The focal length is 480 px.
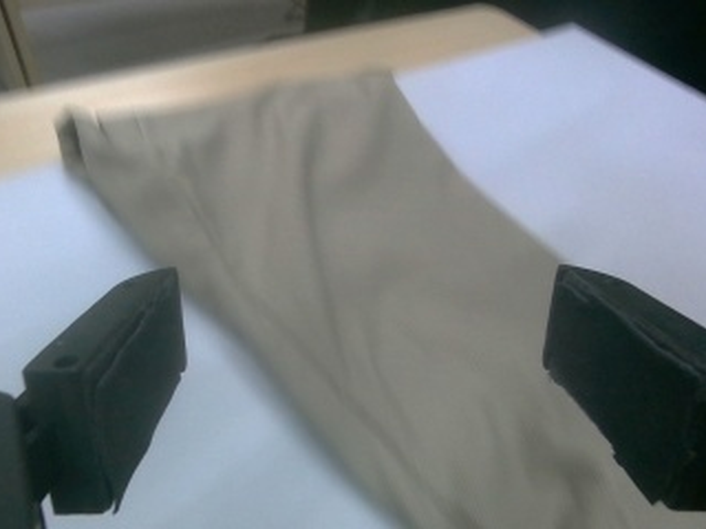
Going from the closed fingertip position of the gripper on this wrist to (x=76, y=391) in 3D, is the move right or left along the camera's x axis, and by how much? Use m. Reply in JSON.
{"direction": "left", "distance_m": 0.037}

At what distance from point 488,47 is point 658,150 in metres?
0.197

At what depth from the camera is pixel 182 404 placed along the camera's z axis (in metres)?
0.172

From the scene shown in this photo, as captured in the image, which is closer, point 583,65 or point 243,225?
point 243,225

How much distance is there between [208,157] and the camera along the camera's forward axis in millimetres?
261

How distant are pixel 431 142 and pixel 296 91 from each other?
0.114 m

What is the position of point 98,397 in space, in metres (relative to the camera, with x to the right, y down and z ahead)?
(-0.035, 0.018, 0.063)

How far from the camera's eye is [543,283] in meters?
0.255

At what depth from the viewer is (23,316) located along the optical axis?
0.179 meters

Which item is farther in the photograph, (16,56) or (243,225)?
(16,56)

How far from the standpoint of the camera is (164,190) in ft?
0.781

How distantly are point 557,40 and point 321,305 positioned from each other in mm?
415

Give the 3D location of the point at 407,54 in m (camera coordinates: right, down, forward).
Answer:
(0.049, -0.194, 0.445)

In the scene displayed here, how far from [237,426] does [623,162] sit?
1.068ft

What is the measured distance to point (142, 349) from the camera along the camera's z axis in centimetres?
7.8

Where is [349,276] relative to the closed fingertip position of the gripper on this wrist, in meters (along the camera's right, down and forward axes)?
(-0.003, -0.002, 0.114)

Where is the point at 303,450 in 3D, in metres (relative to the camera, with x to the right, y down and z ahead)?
(-0.018, 0.068, 0.173)

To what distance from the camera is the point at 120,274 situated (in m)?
0.201

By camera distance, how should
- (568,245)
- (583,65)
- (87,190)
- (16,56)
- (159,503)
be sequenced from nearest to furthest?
(159,503)
(87,190)
(568,245)
(583,65)
(16,56)

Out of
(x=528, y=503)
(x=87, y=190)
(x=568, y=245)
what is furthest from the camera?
(x=568, y=245)

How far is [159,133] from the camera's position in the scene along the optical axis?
29.9 cm

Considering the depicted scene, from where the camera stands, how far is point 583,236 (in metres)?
0.288

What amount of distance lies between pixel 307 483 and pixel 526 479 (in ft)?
0.273

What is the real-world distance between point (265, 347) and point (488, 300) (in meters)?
0.111

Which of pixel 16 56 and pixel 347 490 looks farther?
pixel 16 56

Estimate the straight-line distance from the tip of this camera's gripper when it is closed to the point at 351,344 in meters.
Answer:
0.094

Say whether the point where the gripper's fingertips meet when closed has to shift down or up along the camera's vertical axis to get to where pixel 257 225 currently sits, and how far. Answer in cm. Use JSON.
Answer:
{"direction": "up", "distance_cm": 2.7}
